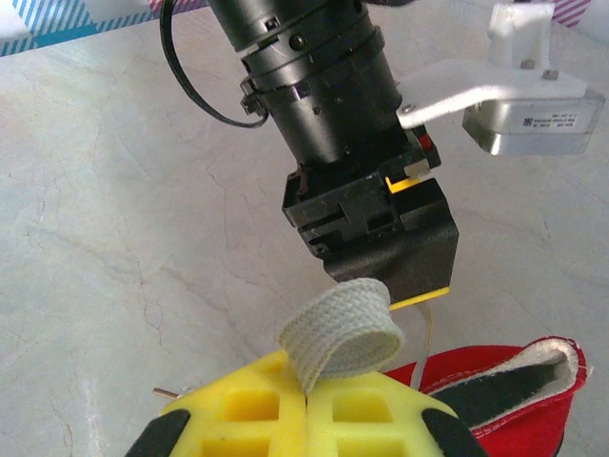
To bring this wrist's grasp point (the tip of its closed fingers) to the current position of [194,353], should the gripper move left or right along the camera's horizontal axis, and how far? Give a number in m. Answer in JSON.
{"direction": "left", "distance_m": 0.070}

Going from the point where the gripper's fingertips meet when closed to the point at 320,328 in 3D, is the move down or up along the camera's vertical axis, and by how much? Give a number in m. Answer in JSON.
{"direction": "up", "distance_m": 0.017}

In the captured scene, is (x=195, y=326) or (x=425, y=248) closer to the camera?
(x=425, y=248)

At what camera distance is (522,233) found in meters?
0.283

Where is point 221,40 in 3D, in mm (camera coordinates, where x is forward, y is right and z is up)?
(486, -103, 248)

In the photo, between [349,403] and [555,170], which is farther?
[555,170]

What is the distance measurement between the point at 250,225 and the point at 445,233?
7.02 inches

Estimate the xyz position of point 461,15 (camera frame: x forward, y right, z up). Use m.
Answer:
(0.493, 0.214, 0.285)

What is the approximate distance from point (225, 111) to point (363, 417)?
370mm

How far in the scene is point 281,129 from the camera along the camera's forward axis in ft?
0.541

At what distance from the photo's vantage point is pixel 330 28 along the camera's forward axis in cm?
13.5

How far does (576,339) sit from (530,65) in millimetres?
176

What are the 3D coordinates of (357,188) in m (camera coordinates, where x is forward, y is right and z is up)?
(0.147, 0.023, 0.016)

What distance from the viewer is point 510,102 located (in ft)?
0.490

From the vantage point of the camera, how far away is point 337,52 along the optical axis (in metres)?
0.139

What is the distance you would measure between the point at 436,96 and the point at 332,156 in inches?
1.93

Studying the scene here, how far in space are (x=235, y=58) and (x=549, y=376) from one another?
17.48 inches

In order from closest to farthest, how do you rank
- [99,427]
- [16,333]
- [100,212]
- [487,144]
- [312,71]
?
[312,71]
[487,144]
[99,427]
[16,333]
[100,212]

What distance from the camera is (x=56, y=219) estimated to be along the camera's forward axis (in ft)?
1.036

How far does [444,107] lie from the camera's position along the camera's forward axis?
0.495 ft

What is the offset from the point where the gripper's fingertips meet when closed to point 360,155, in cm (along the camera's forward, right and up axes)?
(6.5, 2.4, 6.6)

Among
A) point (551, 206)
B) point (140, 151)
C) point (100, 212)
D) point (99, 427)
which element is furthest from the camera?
point (140, 151)

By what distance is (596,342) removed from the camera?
0.232 metres

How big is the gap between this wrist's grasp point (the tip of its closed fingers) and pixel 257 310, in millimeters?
168

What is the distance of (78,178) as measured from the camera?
0.344m
